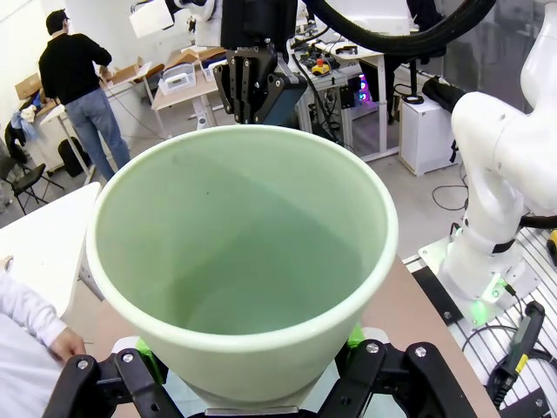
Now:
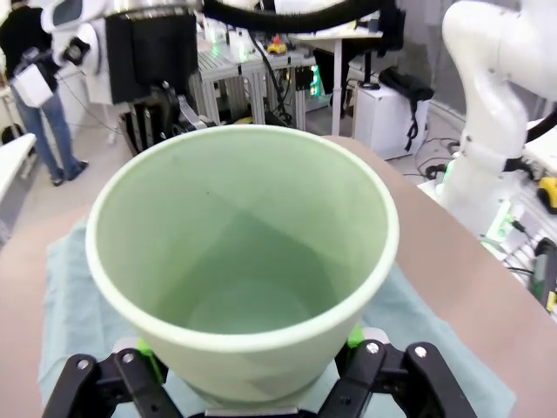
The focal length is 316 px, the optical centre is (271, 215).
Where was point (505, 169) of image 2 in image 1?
[494, 251]
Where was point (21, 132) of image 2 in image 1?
[78, 145]
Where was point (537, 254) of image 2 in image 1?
[526, 314]
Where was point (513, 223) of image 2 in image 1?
[506, 287]
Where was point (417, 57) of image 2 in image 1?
[462, 55]
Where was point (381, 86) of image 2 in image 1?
[425, 99]
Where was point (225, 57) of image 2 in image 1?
hidden
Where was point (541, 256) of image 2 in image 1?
[527, 318]
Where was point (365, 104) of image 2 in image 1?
[410, 117]
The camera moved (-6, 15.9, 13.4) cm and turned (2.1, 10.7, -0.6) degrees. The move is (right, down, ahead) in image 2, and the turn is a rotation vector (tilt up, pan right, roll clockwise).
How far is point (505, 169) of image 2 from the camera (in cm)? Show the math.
Same point in image 1: (494, 251)
Lens distortion: too large to triangulate
Depth ≈ 40.3 cm
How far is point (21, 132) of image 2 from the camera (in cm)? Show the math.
Same point in image 1: (78, 145)
Lens distortion: too large to triangulate
Depth ≈ 245.5 cm
